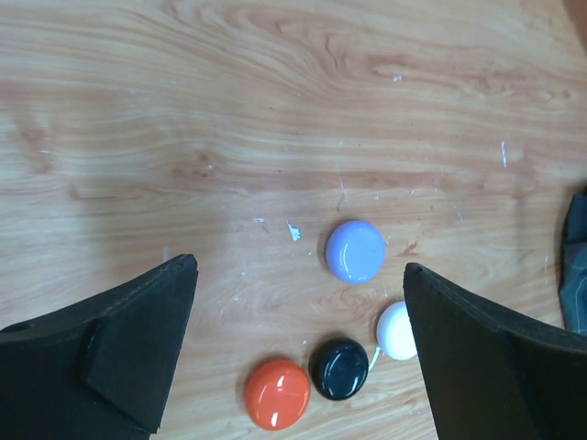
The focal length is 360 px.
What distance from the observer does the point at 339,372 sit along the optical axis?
0.272 meters

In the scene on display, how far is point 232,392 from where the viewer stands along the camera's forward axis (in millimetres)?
257

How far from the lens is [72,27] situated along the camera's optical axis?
200mm

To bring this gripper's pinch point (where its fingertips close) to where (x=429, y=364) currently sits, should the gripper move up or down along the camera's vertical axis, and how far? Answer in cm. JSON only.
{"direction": "down", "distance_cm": 2.8}

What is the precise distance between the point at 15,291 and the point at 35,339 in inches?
6.75

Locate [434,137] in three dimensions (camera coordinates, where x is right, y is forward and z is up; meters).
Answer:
(0.124, 0.327, 0.079)

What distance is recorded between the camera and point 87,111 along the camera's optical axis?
206 millimetres

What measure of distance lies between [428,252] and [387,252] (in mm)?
50

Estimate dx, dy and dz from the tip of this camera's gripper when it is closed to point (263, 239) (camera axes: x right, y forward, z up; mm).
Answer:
(-25, 110, 7)

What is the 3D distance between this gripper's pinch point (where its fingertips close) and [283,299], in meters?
0.127

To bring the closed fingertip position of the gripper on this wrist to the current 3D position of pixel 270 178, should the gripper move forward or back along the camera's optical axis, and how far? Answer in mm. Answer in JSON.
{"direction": "forward", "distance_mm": 110}

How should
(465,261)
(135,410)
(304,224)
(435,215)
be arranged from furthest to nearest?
(465,261), (435,215), (304,224), (135,410)

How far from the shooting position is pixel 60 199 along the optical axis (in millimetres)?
203

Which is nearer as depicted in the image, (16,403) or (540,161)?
(16,403)

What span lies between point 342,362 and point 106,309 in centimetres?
21.8

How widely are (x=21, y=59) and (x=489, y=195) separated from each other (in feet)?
1.287

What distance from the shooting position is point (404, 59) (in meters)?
0.306

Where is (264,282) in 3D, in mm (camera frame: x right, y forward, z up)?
(-25, 262, -44)

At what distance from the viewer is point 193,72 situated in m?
0.230

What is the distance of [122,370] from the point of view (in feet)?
0.301

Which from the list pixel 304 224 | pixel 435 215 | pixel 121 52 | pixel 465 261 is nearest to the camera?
pixel 121 52

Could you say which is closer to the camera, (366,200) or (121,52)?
(121,52)

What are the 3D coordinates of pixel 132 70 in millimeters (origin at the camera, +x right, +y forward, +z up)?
(-101, 215, 93)

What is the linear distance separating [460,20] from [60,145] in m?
0.349

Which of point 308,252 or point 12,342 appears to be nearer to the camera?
point 12,342

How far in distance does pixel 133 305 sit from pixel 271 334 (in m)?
0.182

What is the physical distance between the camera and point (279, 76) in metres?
0.257
